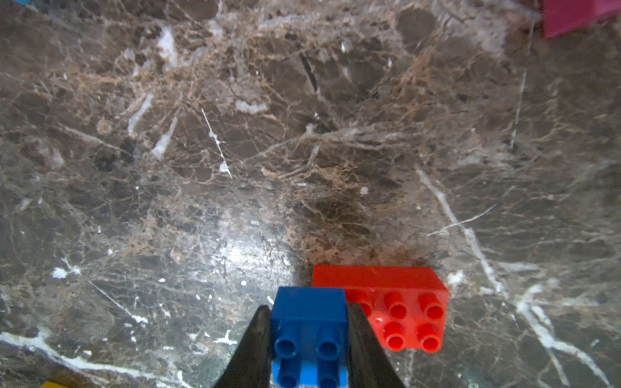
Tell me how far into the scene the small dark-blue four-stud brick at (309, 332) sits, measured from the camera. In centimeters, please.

About 8.4 centimeters.

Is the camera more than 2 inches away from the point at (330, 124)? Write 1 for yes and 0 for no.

1

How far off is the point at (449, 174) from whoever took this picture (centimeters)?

Estimated at 10.7 centimeters.

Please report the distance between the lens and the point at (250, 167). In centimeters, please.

11.4 centimeters or so.

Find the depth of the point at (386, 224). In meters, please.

Close to 0.115 meters.

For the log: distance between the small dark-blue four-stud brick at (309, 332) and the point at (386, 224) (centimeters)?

~6.2 centimeters

